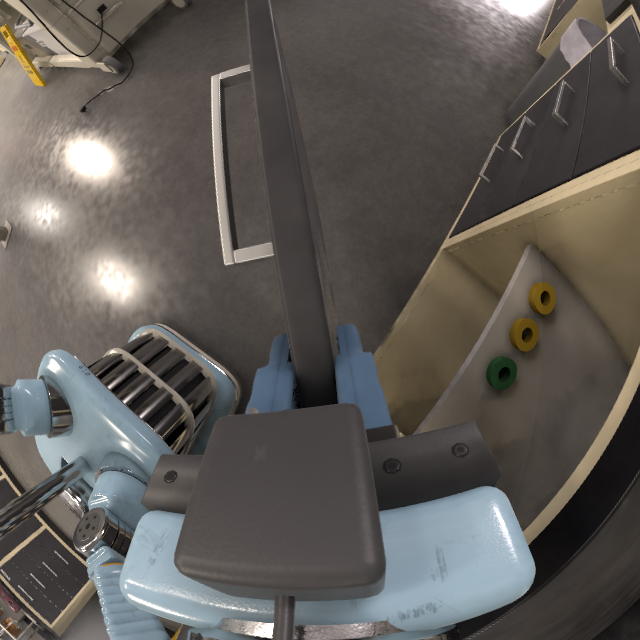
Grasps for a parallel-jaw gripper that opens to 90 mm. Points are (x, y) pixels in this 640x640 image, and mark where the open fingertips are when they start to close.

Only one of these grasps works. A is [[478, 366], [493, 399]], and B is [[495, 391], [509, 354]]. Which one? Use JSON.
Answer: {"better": "B", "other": "slips"}

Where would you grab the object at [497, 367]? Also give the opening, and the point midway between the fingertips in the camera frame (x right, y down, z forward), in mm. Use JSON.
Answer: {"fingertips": [[490, 391], [509, 352]], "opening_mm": 80, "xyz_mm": [328, 95, 440]}

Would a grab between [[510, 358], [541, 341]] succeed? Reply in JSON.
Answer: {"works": false, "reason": "slips"}

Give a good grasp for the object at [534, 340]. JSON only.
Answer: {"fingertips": [[517, 354], [526, 312]]}

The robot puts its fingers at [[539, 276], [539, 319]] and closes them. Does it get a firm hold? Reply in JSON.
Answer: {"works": true}

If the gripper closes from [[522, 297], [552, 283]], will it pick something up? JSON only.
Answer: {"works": false, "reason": "blocked"}

